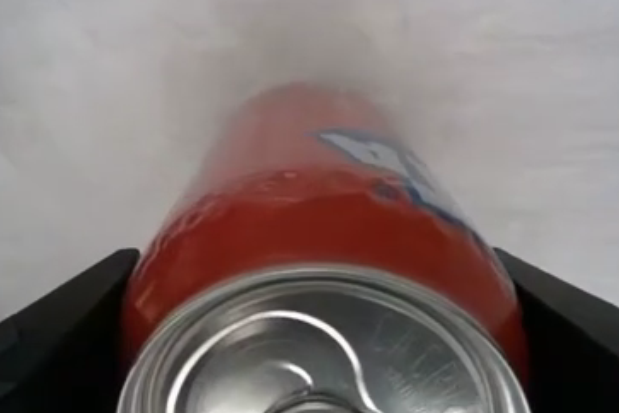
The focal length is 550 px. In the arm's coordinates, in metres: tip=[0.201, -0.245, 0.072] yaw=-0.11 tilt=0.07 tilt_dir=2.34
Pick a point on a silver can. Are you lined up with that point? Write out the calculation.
Silver can: at (321, 374)
Going straight down, the gripper lands at: (291, 272)
Gap right in the image: about 0.002 m
Gap up in the image: about 0.006 m (measured parallel to the ground, though from here the point appears below the landing spot)
Image right, in the arm's axes = (cos(yaw), sin(yaw)) = (cos(-0.11), sin(-0.11)) = (0.994, -0.110)
Image up, in the arm's axes = (-sin(yaw), cos(yaw)) = (0.110, 0.994)
Move = gap right * image right + gap up * image up = 0.002 * (0.994, -0.110) + 0.006 * (0.110, 0.994) = (0.003, 0.006) m
Target = tip + move = (0.201, -0.245) + (0.003, 0.006) = (0.204, -0.239) m
Distance to move = sqrt(0.003^2 + 0.006^2) = 0.007 m
Lined up (within 0.02 m)? 0.007 < 0.02, so yes
